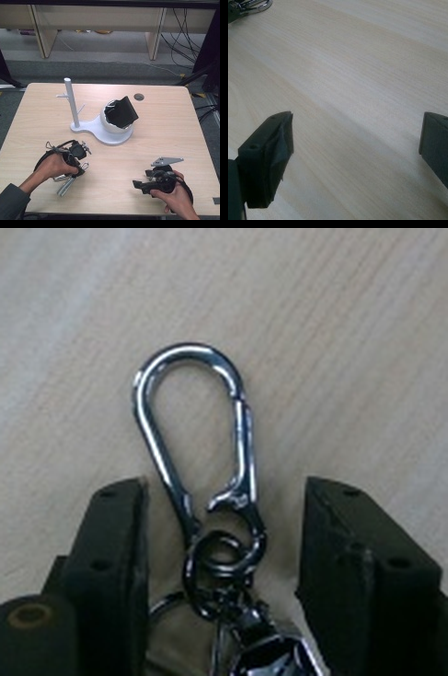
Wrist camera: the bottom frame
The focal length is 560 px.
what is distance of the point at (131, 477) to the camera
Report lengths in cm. 11.1 centimeters
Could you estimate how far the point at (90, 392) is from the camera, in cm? 11.1 centimeters
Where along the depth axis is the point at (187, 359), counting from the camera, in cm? 11.2 centimeters
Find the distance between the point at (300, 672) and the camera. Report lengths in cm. 10.5 centimeters
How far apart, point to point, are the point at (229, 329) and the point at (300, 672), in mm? 68 millimeters
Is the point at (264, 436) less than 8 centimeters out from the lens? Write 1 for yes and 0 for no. 0
